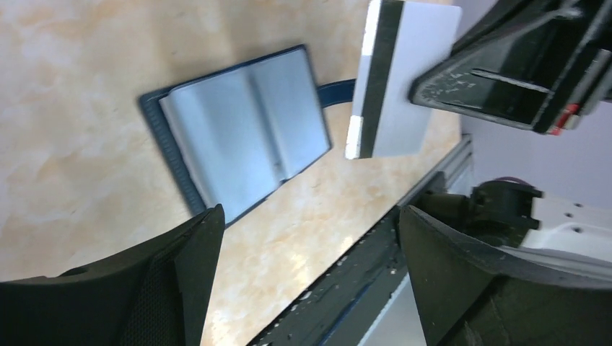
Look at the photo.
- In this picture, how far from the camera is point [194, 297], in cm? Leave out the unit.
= 10.9
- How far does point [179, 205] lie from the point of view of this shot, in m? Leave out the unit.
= 0.204
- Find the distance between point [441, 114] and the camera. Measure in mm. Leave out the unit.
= 573
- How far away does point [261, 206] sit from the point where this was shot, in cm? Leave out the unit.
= 25.7
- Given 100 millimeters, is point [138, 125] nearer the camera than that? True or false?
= false
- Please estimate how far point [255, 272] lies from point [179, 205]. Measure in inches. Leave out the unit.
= 3.5
